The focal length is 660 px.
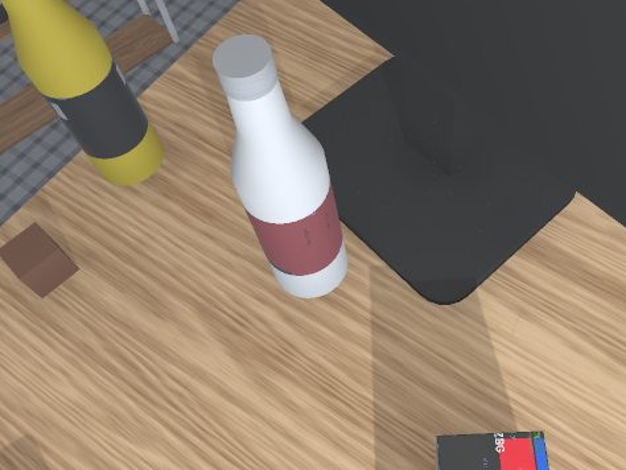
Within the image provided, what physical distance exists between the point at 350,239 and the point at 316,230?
10.5 cm

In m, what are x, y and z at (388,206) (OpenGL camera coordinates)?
(0.063, 0.023, -0.541)

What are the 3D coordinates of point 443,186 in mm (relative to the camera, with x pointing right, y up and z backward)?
(108, 40, -542)

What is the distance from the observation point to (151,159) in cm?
59.4

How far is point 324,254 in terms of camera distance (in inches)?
18.58

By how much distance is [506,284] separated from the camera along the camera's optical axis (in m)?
0.502

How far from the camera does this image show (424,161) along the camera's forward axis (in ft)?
1.829

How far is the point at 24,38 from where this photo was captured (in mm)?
469

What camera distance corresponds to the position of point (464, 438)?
37.8 centimetres

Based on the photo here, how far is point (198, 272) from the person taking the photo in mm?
548

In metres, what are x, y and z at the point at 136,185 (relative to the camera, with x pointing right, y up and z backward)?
(-0.154, 0.044, -0.602)

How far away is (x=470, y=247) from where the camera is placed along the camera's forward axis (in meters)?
0.511

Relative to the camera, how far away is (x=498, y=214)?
1.712 feet
